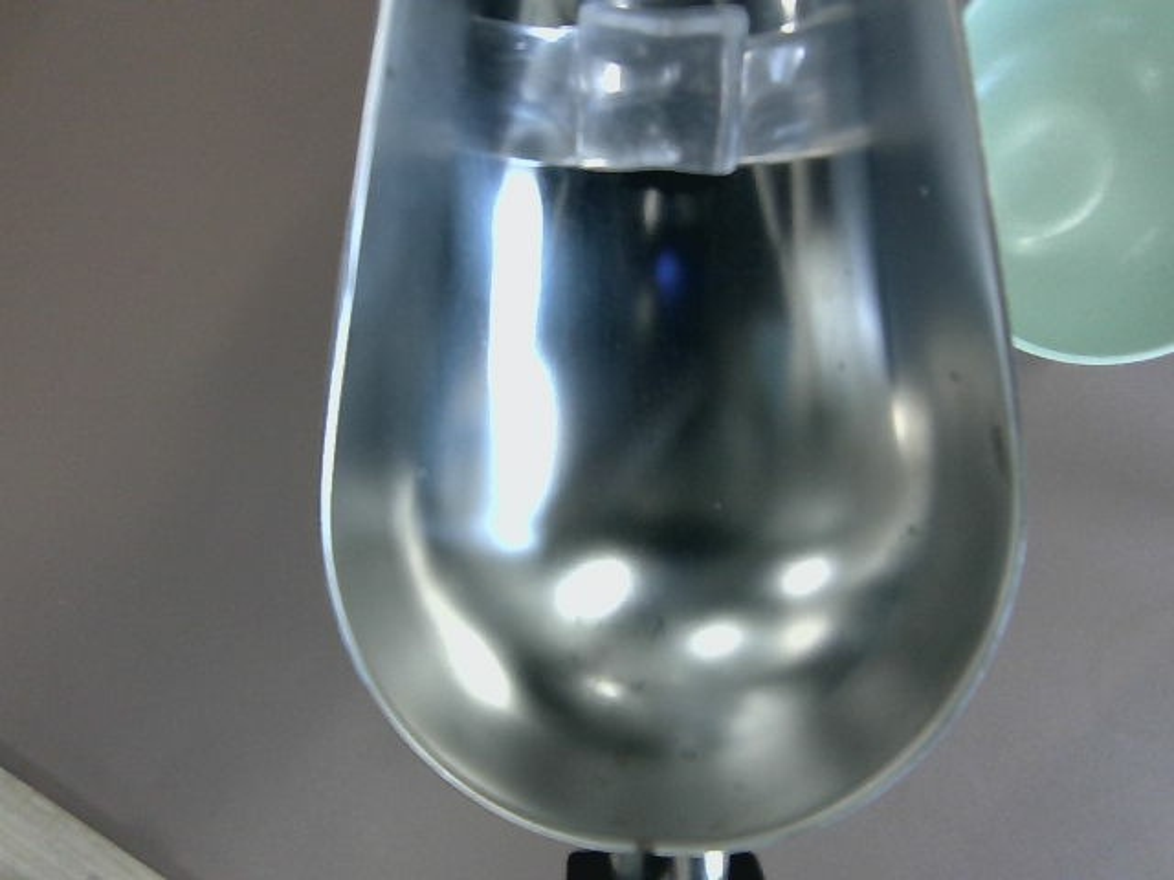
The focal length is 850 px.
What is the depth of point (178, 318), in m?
0.336
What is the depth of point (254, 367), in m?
0.340
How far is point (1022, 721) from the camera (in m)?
0.366
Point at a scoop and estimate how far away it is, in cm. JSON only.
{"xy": [670, 477], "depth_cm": 14.0}
